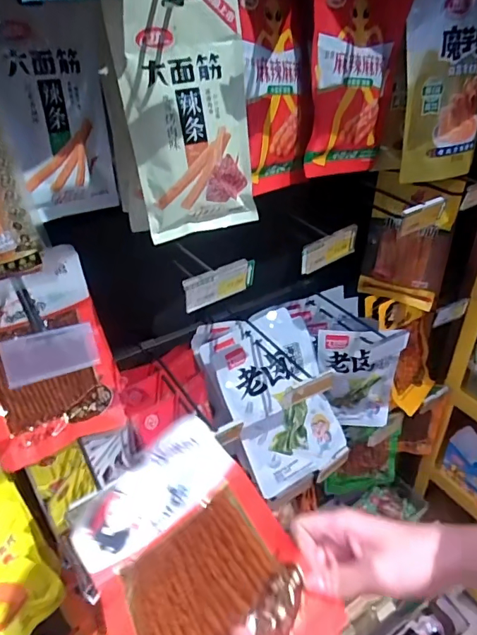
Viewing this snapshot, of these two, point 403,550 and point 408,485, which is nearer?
point 403,550

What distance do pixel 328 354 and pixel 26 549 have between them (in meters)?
0.585

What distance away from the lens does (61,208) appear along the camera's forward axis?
1.867 feet

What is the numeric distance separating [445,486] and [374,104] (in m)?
1.036

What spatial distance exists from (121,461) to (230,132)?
0.518 meters

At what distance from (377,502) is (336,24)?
3.884 ft

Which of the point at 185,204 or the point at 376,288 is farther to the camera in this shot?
the point at 376,288

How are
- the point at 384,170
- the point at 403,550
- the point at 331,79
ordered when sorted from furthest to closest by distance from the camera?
the point at 384,170, the point at 331,79, the point at 403,550

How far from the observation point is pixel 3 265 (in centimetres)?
42.5

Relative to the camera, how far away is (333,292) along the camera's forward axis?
955mm

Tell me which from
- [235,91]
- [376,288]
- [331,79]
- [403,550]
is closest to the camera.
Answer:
[403,550]

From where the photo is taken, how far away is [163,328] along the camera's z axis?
0.892 metres

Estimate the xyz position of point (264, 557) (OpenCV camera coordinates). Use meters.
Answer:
(0.023, 0.207, 0.403)

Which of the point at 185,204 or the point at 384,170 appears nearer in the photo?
the point at 185,204

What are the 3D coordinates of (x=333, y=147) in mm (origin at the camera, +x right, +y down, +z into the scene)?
(143, -255, 672)

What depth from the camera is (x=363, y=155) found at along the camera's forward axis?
725 mm

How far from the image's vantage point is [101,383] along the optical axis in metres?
0.711

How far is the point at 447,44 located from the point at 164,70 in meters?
0.431

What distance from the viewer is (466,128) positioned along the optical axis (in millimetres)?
713

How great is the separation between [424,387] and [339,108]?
0.674m

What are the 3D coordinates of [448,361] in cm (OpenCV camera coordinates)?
(49.1, 10.1, 105.7)

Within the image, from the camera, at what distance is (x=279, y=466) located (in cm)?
86.3

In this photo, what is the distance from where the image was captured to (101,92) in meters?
0.543
